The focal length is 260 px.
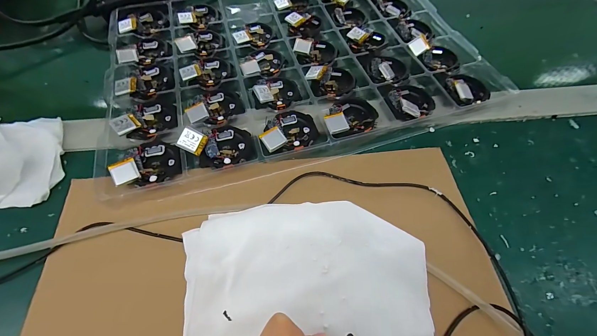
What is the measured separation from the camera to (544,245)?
8.79 inches

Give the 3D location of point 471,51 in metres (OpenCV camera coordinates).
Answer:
(0.219, -0.148, 0.323)

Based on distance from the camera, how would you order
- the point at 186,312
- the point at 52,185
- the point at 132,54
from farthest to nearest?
the point at 132,54 > the point at 52,185 > the point at 186,312

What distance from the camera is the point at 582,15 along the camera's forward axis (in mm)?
417

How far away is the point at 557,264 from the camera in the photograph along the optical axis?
21.6 centimetres

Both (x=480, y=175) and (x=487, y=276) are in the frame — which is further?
(x=480, y=175)

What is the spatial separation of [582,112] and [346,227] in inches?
12.29

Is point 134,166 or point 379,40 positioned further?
point 379,40

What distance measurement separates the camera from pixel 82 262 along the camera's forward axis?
23.0 centimetres

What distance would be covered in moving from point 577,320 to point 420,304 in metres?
0.123

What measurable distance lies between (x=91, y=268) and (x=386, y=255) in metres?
0.266

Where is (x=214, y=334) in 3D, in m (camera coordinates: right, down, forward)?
(-0.061, 0.121, 0.185)

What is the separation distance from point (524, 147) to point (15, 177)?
50.9 cm

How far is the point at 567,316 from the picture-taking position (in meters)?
0.196

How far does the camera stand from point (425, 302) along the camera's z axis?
0.195 metres

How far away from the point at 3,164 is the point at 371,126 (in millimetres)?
348

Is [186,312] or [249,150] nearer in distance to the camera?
[186,312]

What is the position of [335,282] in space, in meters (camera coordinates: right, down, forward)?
(0.029, 0.091, 0.203)

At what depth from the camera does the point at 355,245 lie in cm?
21.3

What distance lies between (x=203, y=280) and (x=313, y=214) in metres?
0.103

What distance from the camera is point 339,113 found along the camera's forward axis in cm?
27.1

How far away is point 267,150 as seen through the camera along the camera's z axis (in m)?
0.250

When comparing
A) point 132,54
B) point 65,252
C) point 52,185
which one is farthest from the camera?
point 132,54
